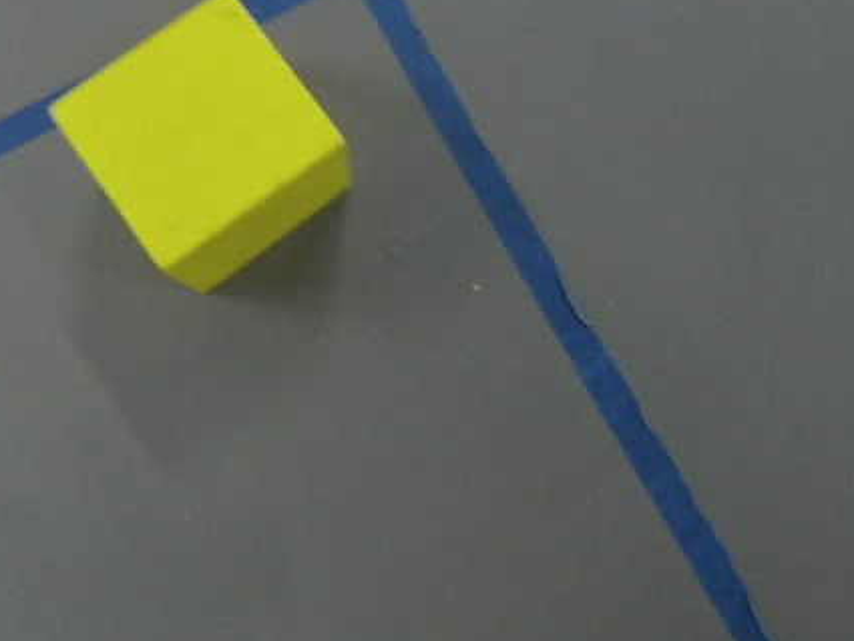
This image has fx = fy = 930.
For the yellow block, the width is 2.0 inches.
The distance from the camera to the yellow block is 8.5 inches.
